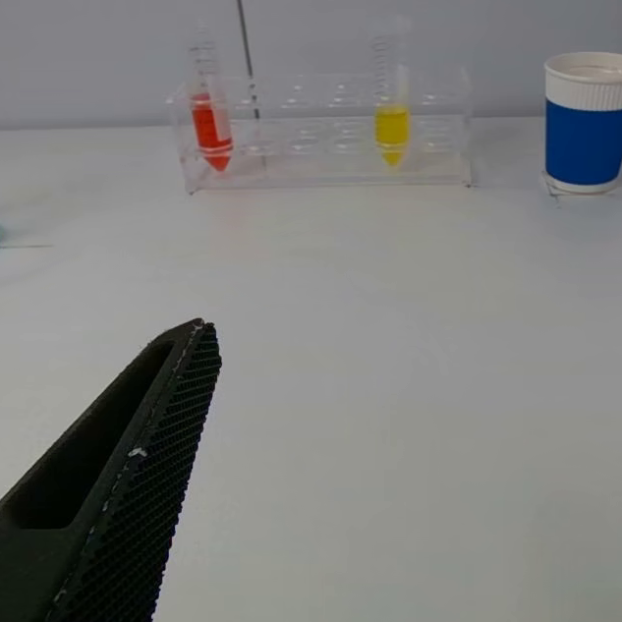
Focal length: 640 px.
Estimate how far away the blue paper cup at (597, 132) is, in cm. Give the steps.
Actual size ≈ 10.7 cm
Edge pixels: (597, 52), (597, 192)
Size in the image = 192 - 52 = 140 px
Depth = focal length * actual size / size in the image = 640 * 10.7 / 140 = 48.9 cm
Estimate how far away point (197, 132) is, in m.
0.510
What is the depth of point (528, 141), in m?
0.599
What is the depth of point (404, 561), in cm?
24.7
